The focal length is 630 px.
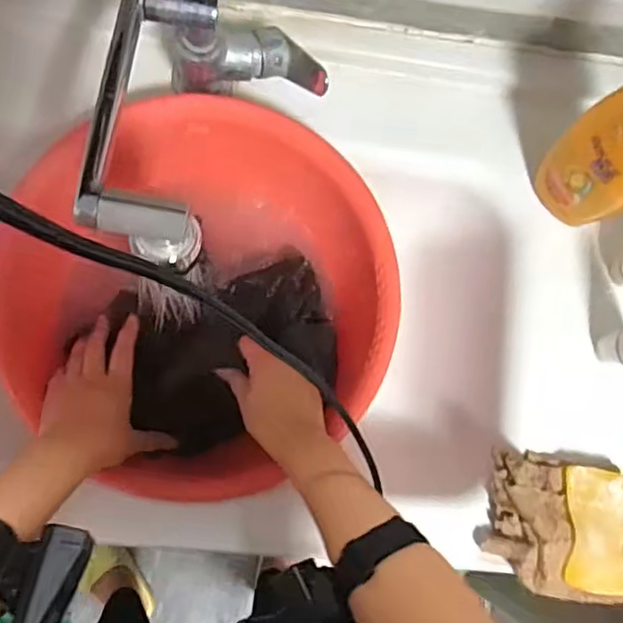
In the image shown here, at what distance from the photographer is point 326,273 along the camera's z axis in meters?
0.657

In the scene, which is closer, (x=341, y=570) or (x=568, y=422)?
(x=341, y=570)

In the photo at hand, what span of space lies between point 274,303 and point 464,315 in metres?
0.205

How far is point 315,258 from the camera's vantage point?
2.158 ft

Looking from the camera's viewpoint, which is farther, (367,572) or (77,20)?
(77,20)

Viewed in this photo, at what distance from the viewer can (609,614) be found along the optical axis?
3.128 ft

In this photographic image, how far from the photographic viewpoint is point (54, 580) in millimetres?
381

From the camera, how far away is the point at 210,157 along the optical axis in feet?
2.045

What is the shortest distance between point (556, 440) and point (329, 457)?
10.00 inches

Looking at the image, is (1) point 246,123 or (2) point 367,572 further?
(1) point 246,123

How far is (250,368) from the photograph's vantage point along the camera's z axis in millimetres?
540

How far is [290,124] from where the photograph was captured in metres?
0.591

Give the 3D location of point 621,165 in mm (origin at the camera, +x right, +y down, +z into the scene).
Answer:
(246, -115, 516)

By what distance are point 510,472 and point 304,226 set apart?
30.9 centimetres

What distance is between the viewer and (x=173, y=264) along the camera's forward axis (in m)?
0.432

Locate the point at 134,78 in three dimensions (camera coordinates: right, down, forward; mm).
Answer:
(-166, -216, 587)

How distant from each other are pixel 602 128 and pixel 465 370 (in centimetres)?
26.4

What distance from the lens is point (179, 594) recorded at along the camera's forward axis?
4.238 ft

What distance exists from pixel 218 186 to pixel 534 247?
0.322 m

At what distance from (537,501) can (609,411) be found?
12.3 centimetres

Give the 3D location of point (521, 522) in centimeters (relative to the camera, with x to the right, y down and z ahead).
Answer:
(18.7, 18.9, 55.9)
